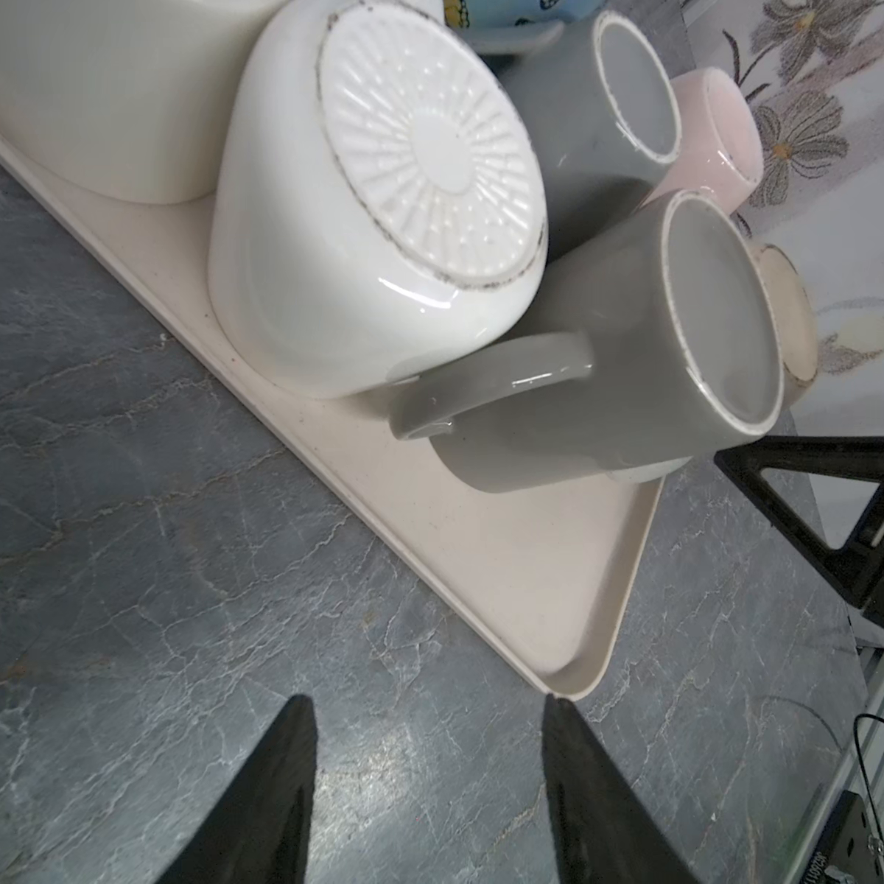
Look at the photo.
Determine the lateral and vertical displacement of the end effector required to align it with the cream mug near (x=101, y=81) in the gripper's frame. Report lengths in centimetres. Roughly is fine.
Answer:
To center the cream mug near (x=101, y=81) on the tool axis, the gripper moves 8 cm to the left and 11 cm up.
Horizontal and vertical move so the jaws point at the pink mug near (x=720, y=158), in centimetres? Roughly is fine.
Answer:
Getting the TCP in line with the pink mug near (x=720, y=158) takes 12 cm to the right and 9 cm up.
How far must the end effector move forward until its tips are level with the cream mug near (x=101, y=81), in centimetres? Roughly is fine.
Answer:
Projected onto the approach axis, the distance from the fingertips to the cream mug near (x=101, y=81) comes to 9 cm.
